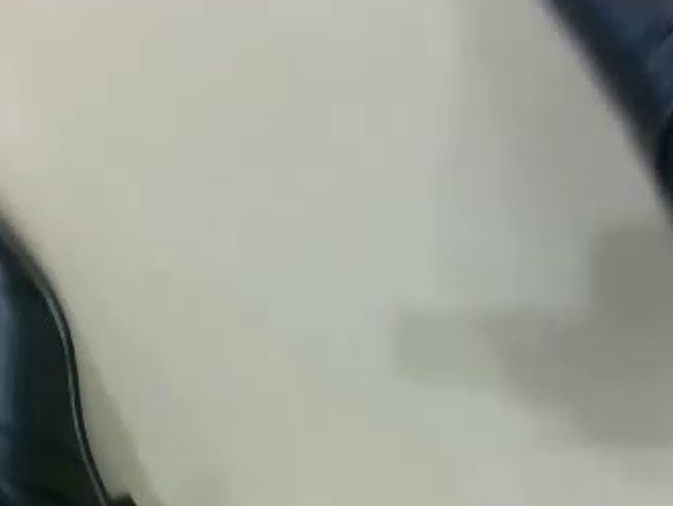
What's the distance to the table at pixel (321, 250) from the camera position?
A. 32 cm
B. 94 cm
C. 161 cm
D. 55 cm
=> A
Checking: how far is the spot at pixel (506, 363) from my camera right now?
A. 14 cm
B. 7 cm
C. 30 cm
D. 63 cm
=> C
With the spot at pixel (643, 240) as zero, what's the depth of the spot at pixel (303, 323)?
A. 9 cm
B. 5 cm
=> B
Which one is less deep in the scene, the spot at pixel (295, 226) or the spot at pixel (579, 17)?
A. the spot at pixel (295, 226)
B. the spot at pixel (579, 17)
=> B
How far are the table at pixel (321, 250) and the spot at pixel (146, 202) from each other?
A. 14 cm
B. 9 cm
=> B
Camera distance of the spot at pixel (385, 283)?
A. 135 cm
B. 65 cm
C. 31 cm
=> C
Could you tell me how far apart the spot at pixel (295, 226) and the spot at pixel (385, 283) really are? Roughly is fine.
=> 5 cm
